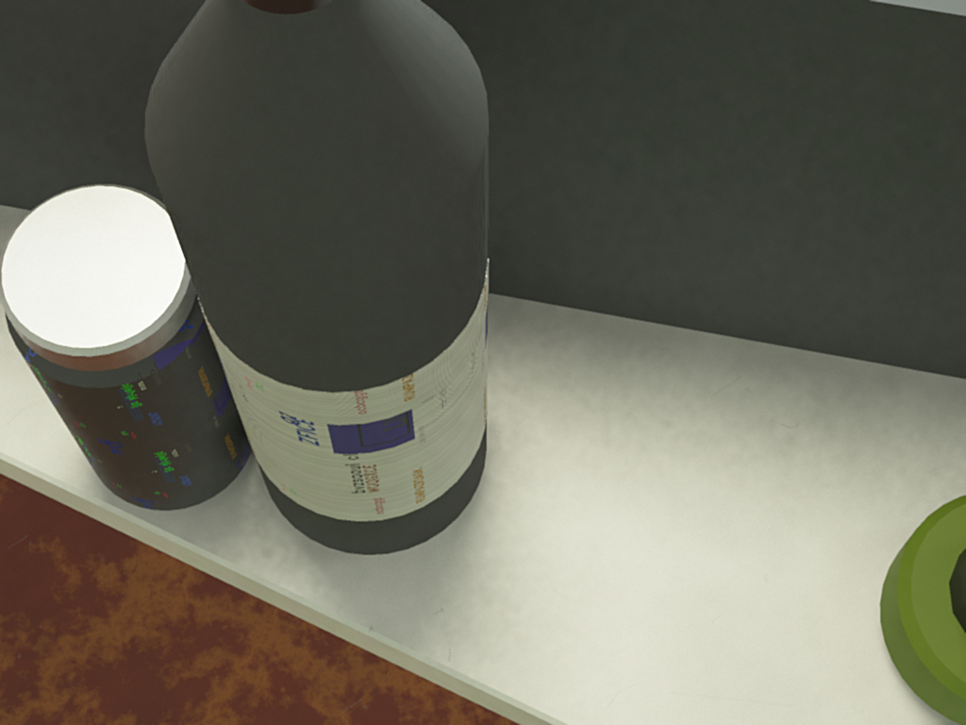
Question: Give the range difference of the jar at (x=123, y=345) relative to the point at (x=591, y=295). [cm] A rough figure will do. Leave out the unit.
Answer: -15

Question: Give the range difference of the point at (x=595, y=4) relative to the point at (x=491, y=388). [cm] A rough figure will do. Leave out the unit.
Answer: -17

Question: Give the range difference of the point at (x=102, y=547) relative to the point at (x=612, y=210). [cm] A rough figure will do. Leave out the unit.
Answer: 83

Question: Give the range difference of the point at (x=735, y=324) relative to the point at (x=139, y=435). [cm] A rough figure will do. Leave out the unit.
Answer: 9

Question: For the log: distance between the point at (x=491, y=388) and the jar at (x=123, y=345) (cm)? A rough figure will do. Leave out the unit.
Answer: 19

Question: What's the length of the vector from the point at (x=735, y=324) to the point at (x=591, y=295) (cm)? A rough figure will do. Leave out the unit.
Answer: 6

